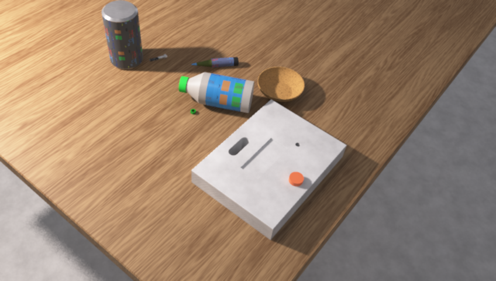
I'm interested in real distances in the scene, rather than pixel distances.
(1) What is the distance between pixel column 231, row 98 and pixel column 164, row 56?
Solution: Approximately 20.7 cm.
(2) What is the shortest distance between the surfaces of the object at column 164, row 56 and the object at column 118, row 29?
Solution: Approximately 1.3 cm.
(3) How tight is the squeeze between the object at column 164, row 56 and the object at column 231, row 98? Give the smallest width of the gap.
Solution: Approximately 10.0 cm.
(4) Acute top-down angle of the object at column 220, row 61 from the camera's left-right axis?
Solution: Approximately 11°.
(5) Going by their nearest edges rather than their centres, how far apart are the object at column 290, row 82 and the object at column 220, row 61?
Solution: Approximately 6.2 cm.
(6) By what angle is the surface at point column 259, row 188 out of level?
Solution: Approximately 0°.
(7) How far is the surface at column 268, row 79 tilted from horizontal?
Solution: Approximately 37°.
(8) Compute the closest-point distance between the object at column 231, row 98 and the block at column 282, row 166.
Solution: Approximately 1.9 cm.
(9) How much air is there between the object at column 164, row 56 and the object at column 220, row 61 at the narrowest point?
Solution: Approximately 5.7 cm.
